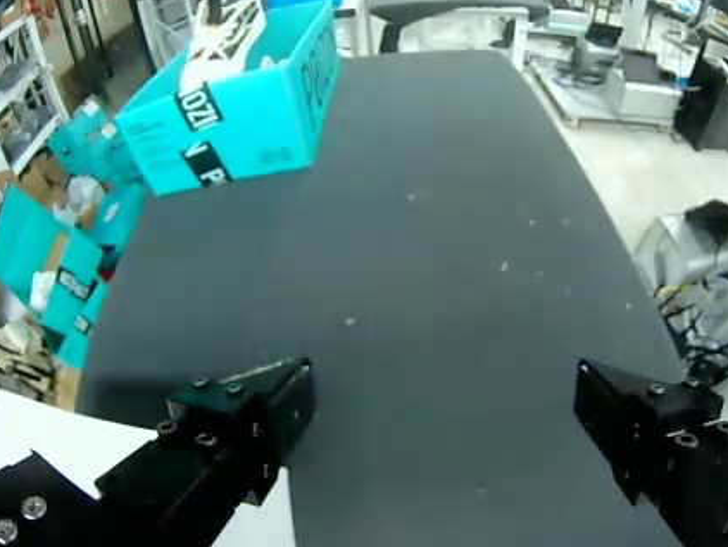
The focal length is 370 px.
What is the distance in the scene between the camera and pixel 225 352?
354 millimetres

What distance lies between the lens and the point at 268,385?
91 mm

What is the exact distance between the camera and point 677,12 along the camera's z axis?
1.147 metres

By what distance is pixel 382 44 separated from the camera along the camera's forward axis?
4.052 ft

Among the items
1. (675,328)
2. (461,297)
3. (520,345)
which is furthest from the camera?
(675,328)

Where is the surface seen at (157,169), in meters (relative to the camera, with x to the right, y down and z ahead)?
(-0.331, -0.147, 0.489)

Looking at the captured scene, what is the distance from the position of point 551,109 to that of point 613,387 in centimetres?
215.2

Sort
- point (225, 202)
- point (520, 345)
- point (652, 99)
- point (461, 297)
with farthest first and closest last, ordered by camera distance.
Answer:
point (652, 99) > point (225, 202) > point (461, 297) > point (520, 345)

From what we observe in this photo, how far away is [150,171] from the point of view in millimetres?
491

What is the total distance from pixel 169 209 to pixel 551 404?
559 millimetres

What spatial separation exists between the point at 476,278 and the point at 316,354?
17.4cm

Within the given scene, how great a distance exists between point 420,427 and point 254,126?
0.401m

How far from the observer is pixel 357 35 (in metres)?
1.244

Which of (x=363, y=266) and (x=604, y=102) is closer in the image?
(x=363, y=266)

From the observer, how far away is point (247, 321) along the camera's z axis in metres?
0.371

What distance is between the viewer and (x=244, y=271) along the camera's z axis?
1.347ft

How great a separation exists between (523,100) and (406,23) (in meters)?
0.872

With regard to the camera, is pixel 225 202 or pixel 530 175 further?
pixel 225 202

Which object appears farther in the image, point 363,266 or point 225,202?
point 225,202

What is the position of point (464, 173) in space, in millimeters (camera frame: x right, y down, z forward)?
(128, -129, 445)

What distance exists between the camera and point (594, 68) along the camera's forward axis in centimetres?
172.8

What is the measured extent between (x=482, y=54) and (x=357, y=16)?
0.773 metres

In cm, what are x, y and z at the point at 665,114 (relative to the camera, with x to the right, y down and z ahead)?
(171.1, -91.6, 142.9)
